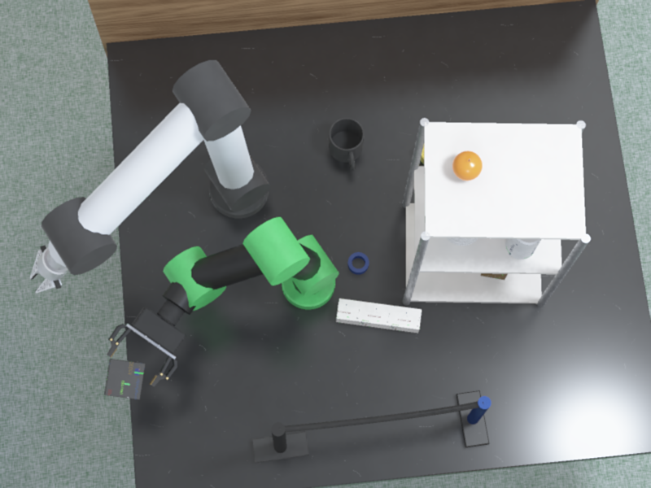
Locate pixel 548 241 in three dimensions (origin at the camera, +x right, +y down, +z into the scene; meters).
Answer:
(0.485, -0.004, 3.033)

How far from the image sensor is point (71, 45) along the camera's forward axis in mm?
4131

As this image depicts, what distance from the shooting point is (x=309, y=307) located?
10.638 feet

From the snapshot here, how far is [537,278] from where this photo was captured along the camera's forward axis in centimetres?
328.7

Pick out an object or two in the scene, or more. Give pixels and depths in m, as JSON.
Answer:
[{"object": "box", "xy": [378, 315], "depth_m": 3.228}]

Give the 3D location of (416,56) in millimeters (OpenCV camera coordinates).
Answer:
(224, -464, 3451)

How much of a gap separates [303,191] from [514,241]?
2.055 ft

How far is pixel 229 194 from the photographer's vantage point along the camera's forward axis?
3210 millimetres

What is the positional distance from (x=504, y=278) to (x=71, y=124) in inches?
57.77

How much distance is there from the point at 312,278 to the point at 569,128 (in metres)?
0.658

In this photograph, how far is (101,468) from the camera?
3.789 m

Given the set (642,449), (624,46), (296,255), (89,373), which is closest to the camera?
(296,255)

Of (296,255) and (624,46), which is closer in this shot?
(296,255)

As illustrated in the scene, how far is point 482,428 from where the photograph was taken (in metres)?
3.183

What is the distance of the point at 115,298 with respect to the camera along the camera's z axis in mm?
3920

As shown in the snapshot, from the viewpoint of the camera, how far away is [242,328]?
3.255m

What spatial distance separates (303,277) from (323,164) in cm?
42.2

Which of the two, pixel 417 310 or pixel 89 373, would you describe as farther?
pixel 89 373
